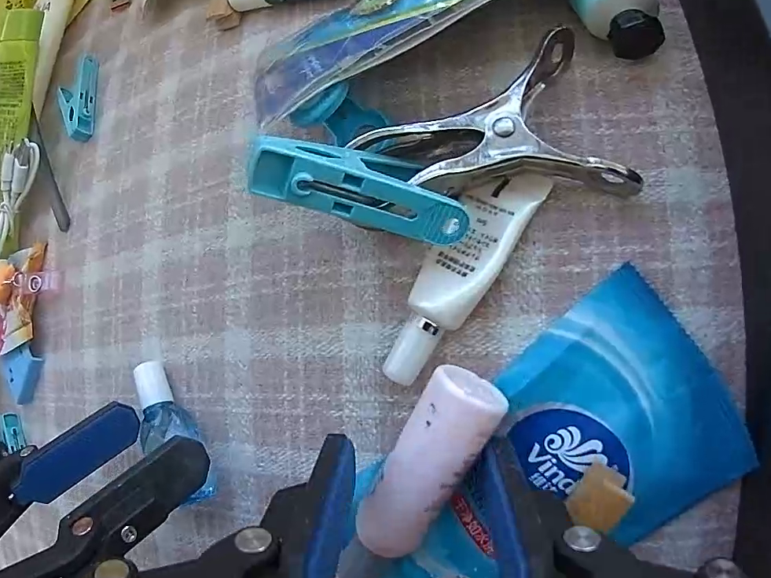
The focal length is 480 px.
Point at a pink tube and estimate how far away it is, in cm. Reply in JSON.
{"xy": [431, 459], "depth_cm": 10.9}
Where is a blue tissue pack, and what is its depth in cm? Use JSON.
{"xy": [619, 420], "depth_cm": 11.5}
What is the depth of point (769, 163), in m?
0.084
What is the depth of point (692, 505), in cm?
11.1
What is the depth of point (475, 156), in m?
0.117
